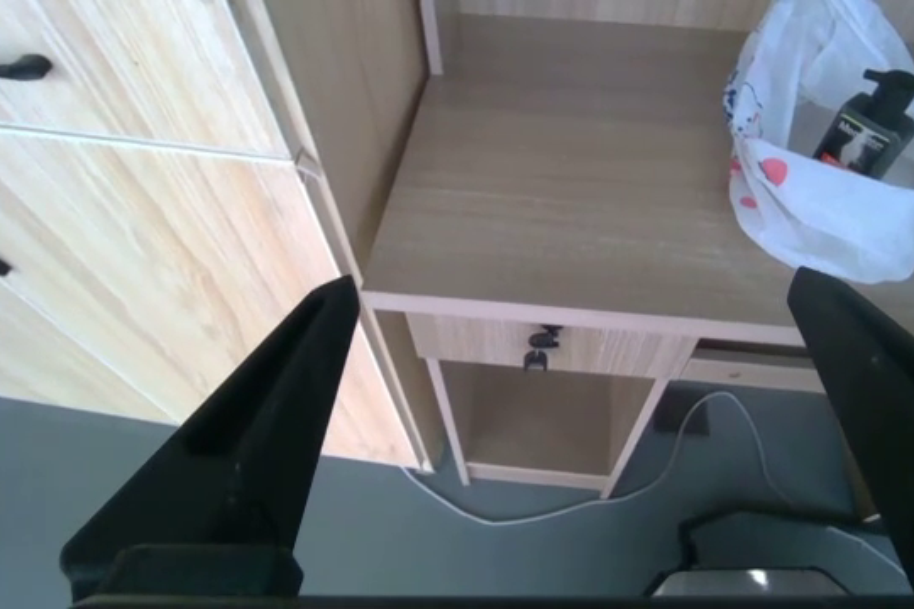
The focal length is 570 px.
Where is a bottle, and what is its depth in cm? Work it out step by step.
Location: (870, 132)
Edges: (844, 104), (908, 143)
Span in the image = sqrt((908 - 844)**2 + (143 - 104)**2) = 75 px
Actual span ~ 6.1 cm
Depth = focal length * actual span / span in the image = 570 * 6.1 / 75 = 46.4 cm
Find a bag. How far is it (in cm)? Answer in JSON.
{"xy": [842, 222], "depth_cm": 45.9}
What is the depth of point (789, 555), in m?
1.007
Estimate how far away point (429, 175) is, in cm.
56.7
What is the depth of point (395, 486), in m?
1.075
